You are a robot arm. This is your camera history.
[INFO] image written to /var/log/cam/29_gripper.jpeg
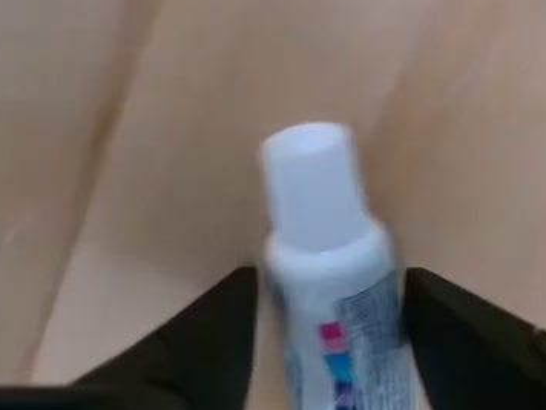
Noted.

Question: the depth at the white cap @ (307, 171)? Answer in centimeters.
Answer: The depth of the white cap @ (307, 171) is 8.7 centimeters.

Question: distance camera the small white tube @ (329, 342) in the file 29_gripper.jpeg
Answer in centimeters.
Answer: From where the picture was taken, the small white tube @ (329, 342) in the file 29_gripper.jpeg is about 9.3 centimeters away.

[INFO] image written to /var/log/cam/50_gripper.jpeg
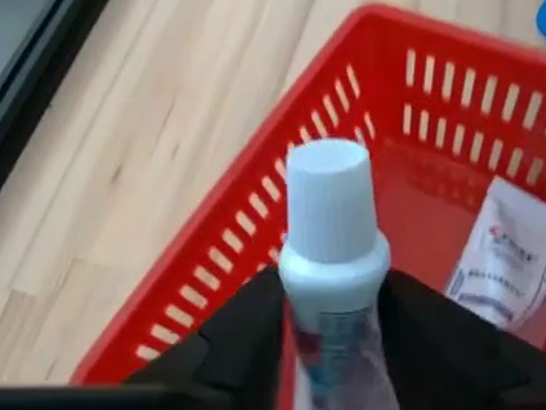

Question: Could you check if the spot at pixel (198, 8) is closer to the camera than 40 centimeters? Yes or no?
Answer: Yes

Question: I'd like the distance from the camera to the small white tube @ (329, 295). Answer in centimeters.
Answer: The small white tube @ (329, 295) sits 8.8 centimeters from the camera.

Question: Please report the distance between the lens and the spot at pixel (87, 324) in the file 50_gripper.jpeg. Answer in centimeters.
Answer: The spot at pixel (87, 324) in the file 50_gripper.jpeg lies at roughly 19.9 centimeters from the camera.

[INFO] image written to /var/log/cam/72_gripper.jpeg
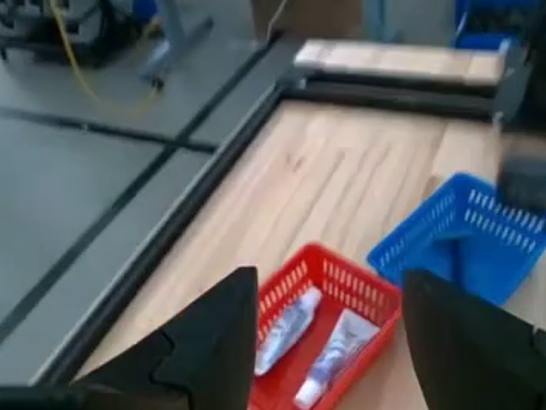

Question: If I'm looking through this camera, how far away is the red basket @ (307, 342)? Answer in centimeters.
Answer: The camera sees the red basket @ (307, 342) at a depth of 44.4 centimeters.

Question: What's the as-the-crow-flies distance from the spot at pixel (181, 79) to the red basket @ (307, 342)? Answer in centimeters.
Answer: Going straight from the spot at pixel (181, 79) to the red basket @ (307, 342) covers 237.3 centimeters.

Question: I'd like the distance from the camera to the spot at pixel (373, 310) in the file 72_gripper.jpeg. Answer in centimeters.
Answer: The image puts the spot at pixel (373, 310) in the file 72_gripper.jpeg at a depth of 43.6 centimeters.

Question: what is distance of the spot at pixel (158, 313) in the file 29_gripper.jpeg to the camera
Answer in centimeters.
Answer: The estimated depth of the spot at pixel (158, 313) in the file 29_gripper.jpeg from the camera is 10.0 centimeters.

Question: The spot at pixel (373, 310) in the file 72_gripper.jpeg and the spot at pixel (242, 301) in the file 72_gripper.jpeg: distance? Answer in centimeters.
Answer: The segment joining the spot at pixel (373, 310) in the file 72_gripper.jpeg and the spot at pixel (242, 301) in the file 72_gripper.jpeg has a length of 36.8 centimeters.

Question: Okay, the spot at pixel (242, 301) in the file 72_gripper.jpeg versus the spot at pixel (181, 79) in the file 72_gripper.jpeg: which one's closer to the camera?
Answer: Out of the spot at pixel (242, 301) in the file 72_gripper.jpeg and the spot at pixel (181, 79) in the file 72_gripper.jpeg, closest to the camera is the spot at pixel (242, 301) in the file 72_gripper.jpeg.

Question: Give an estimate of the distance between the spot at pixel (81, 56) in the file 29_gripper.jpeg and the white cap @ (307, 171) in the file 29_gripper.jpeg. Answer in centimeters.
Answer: A string stretched from the spot at pixel (81, 56) in the file 29_gripper.jpeg to the white cap @ (307, 171) in the file 29_gripper.jpeg would measure 4.1 centimeters.

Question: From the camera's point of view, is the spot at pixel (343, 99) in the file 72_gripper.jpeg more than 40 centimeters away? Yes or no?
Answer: Yes

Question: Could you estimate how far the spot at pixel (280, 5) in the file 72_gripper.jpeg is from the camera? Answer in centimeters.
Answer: The range from the camera to the spot at pixel (280, 5) in the file 72_gripper.jpeg is 265.8 centimeters.

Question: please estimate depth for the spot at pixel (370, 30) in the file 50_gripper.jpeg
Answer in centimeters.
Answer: From the lens, the spot at pixel (370, 30) in the file 50_gripper.jpeg is about 15.9 centimeters away.

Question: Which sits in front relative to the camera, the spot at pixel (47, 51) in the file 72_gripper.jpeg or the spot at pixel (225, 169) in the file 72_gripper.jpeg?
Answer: In the depth comparison of the spot at pixel (47, 51) in the file 72_gripper.jpeg and the spot at pixel (225, 169) in the file 72_gripper.jpeg, the closer one is the spot at pixel (225, 169) in the file 72_gripper.jpeg.

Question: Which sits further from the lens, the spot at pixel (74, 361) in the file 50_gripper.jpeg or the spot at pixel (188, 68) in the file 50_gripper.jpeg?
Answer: As for the spot at pixel (188, 68) in the file 50_gripper.jpeg and the spot at pixel (74, 361) in the file 50_gripper.jpeg, the farther away is the spot at pixel (188, 68) in the file 50_gripper.jpeg.

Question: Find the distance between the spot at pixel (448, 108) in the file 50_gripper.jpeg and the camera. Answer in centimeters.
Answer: The spot at pixel (448, 108) in the file 50_gripper.jpeg has a depth from the camera of 16.5 centimeters.

